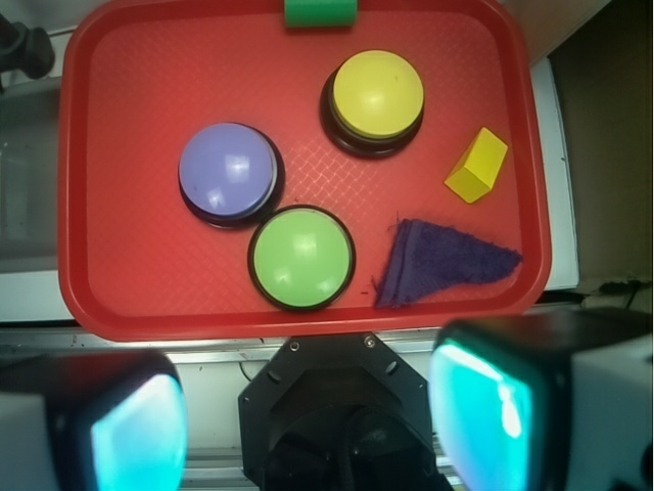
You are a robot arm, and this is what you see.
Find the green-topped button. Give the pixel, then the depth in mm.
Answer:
(301, 257), 246 mm
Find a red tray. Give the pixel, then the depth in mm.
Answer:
(124, 266), 277 mm
